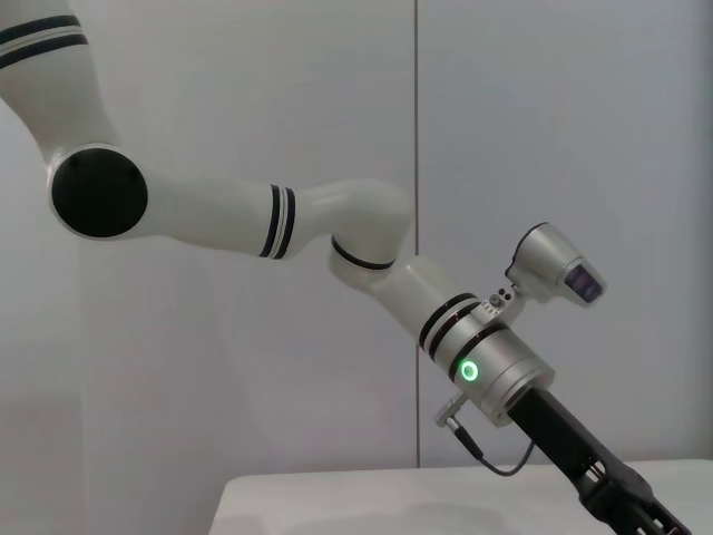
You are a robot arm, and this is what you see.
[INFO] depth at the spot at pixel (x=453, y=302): 0.528 meters
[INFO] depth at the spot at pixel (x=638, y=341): 0.814 meters
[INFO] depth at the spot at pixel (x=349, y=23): 0.740 meters
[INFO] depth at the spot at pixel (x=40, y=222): 1.255 meters
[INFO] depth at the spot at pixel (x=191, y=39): 0.726 meters
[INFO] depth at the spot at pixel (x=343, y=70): 0.743 meters
